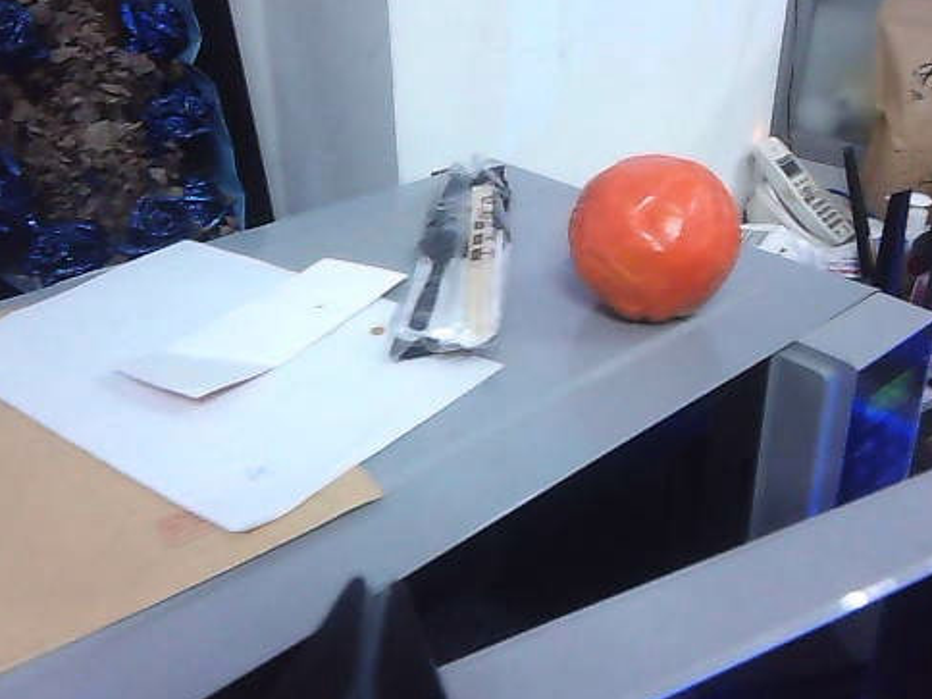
What's the along-axis gap between the gripper tips and the small round orange-red orange? Round it. Spell it out.
ten inches

Work out how far the gripper fingertips are from the brown card. Round it. Spell it out.
nine inches

What direction, left or right, puts the gripper in line with the small round orange-red orange?
right

